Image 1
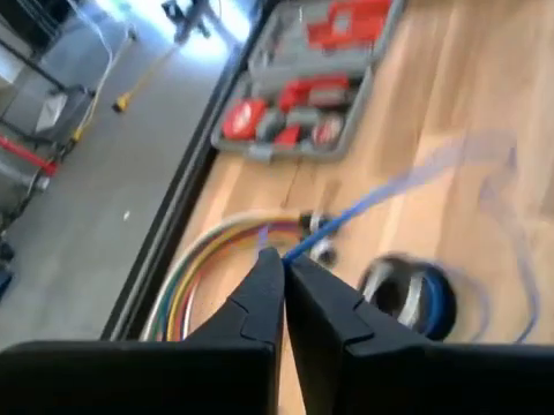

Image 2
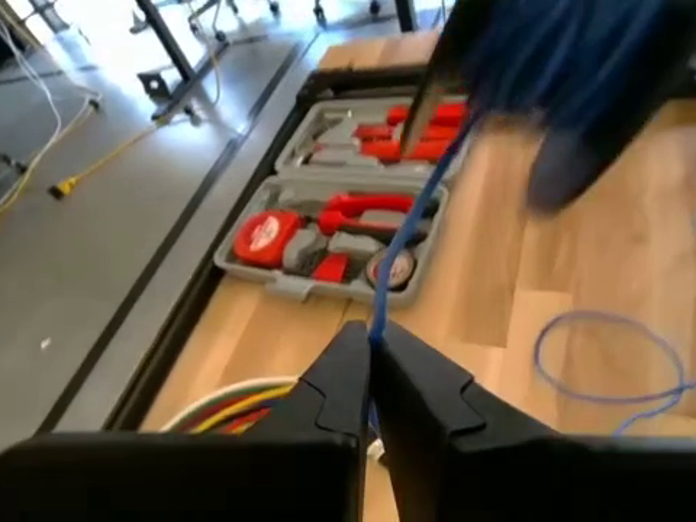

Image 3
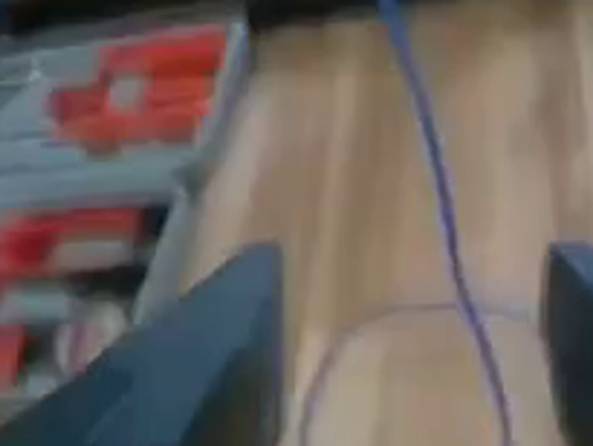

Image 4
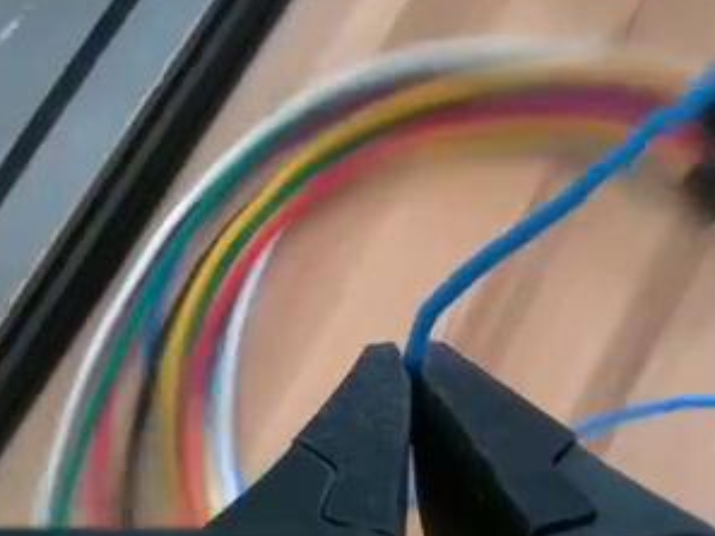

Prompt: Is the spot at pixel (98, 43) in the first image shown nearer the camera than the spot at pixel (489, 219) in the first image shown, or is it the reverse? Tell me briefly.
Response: The spot at pixel (489, 219) in the first image shown is nearer.

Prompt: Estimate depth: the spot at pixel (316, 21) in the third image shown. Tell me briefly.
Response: Looks like 55.9 cm.

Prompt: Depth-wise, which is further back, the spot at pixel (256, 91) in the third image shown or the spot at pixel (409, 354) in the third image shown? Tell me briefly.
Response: The spot at pixel (256, 91) in the third image shown is the farther one.

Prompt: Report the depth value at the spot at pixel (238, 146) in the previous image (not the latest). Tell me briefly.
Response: That's 51.4 cm.

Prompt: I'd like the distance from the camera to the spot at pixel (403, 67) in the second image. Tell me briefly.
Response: Roughly 57.2 cm from the viewpoint.

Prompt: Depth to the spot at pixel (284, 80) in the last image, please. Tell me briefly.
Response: The depth is 32.2 cm.

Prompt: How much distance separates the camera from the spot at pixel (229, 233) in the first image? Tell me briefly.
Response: Roughly 43.7 cm from the viewpoint.

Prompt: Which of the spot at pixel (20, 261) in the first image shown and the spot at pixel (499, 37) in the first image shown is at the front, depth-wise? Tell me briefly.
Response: It's the spot at pixel (499, 37) in the first image shown.

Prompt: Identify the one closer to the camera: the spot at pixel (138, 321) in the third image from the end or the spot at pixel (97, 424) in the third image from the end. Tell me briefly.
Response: The spot at pixel (97, 424) in the third image from the end is nearer.

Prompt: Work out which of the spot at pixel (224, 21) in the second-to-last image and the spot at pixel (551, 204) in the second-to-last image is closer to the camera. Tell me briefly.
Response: I'd say the spot at pixel (551, 204) in the second-to-last image.

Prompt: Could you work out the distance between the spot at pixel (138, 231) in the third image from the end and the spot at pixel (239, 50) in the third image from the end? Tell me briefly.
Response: Roughly 149.1 cm in a straight line.

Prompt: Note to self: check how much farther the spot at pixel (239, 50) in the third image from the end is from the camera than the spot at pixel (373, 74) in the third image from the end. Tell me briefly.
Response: It's 229.5 cm farther away.

